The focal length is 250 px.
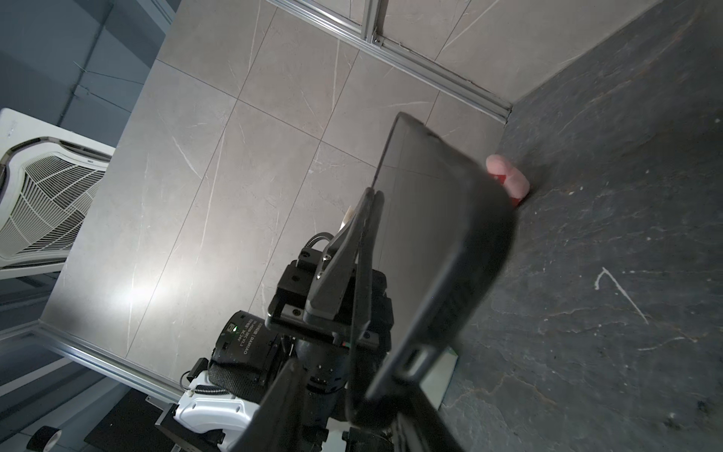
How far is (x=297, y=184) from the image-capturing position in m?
0.694

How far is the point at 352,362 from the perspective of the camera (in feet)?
0.297

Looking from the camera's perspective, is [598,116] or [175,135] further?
[175,135]

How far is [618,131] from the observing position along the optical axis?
0.334 m

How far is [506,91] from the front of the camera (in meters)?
0.645

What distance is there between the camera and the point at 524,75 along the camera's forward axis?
578 mm

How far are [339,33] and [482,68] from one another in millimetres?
383

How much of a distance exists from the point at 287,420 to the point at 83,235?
2.986ft

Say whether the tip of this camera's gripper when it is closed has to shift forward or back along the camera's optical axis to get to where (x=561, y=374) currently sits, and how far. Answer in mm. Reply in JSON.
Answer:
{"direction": "forward", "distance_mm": 185}

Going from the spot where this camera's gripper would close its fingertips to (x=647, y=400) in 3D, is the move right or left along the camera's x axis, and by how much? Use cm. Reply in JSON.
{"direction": "right", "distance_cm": 24.8}

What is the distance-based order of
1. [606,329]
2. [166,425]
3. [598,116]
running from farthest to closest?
[598,116], [166,425], [606,329]

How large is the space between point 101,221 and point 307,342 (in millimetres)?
791

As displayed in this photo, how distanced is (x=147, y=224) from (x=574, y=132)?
3.094ft

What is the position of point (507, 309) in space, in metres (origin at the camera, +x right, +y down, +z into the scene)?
(0.247, 0.120, 0.391)

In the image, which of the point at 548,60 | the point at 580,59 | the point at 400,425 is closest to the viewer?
the point at 400,425

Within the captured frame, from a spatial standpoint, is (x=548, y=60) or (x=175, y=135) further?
(x=175, y=135)

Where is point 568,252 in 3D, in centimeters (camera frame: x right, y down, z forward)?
(29.0, 3.2, 33.3)

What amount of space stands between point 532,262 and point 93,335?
1007 millimetres

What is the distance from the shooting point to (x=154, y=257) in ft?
2.192

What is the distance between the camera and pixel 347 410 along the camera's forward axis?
0.070 m

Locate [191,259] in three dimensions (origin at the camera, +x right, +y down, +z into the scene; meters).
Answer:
(-0.416, 0.081, 0.671)

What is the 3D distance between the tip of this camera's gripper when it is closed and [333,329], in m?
0.073

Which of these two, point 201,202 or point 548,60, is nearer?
point 548,60

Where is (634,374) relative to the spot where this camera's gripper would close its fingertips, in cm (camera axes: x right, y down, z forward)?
(25.3, 7.2, 12.8)

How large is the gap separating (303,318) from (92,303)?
2.690ft

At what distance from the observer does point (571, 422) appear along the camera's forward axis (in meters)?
0.254

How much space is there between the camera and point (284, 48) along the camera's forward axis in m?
0.691
